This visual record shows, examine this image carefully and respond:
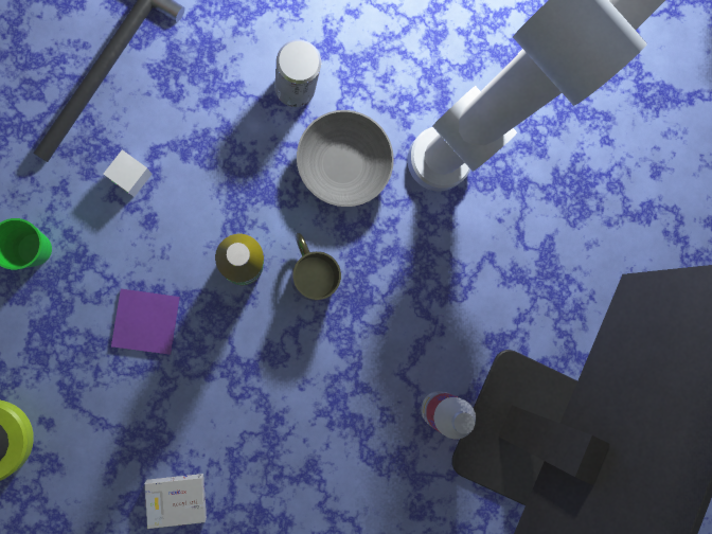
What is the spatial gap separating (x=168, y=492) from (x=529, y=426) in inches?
21.58

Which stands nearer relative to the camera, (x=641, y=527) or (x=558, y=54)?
(x=558, y=54)

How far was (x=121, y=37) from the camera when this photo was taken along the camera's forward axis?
1.046 meters

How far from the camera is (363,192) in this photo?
1088mm

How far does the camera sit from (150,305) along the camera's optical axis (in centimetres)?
104.3

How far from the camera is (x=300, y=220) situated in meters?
1.091

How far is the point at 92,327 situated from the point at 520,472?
2.353 ft

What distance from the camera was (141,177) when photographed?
3.355 feet

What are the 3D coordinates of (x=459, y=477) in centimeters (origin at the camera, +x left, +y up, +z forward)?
(-16.6, -34.0, 110.0)

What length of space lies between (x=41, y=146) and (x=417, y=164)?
583mm

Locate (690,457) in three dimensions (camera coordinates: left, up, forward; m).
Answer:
(-0.341, -0.194, 0.702)

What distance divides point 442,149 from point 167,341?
0.510m

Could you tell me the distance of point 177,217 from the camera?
1.065m

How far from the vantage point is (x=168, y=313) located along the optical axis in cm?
104.6

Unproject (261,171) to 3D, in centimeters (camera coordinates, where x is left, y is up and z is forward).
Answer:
(15.3, 15.5, 108.8)

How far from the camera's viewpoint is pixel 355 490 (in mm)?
1075

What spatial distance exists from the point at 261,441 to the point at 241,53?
2.045 feet

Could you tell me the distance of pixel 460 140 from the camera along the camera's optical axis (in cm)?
91.0

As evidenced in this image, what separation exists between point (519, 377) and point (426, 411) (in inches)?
6.72
